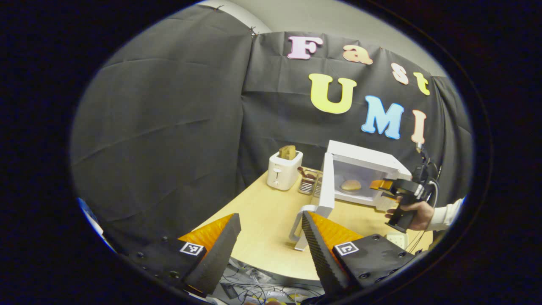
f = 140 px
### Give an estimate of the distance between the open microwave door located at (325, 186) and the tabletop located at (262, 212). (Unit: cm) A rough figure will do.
33cm

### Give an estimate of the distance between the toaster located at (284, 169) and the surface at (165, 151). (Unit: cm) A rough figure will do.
61cm

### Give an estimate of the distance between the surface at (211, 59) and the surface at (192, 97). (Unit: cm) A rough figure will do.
32cm

